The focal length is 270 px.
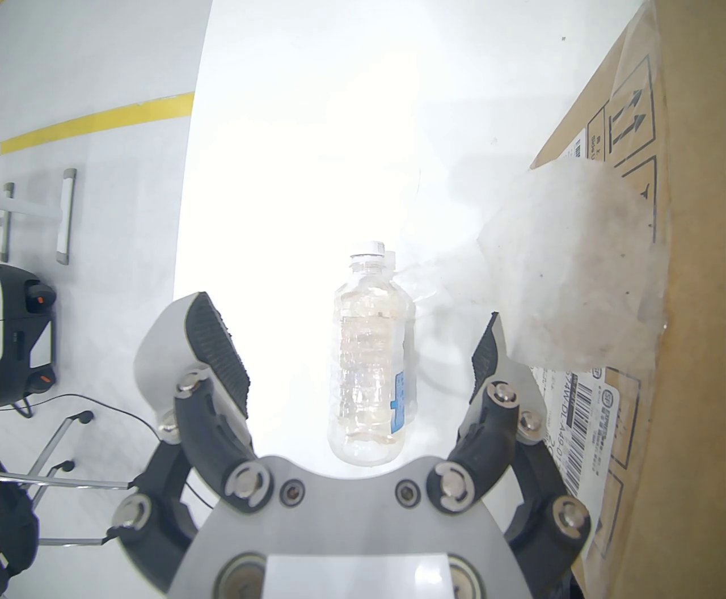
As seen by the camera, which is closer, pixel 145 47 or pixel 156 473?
pixel 156 473

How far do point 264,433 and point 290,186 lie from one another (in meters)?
0.271

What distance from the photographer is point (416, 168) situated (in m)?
0.249

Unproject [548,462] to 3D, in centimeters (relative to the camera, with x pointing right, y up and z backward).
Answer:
(5.7, -4.6, -7.5)

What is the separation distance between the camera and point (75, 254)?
1179 mm

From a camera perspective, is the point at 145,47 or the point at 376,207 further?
the point at 145,47

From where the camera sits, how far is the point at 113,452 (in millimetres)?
1185

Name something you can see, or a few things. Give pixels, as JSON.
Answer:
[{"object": "clear plastic bottle", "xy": [368, 363]}]

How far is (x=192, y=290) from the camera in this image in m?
0.322

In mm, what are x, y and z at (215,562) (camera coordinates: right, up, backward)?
(-28, -53, -51)

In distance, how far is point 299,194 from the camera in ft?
0.920

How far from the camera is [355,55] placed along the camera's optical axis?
0.260m

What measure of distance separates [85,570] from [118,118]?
2.372 meters

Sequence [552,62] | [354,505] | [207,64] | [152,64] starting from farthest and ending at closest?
[152,64], [207,64], [552,62], [354,505]

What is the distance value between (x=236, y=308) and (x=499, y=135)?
31.0cm

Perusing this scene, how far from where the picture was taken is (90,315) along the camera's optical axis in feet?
3.833

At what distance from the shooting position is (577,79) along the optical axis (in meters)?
0.208

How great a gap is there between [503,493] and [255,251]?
0.343 meters
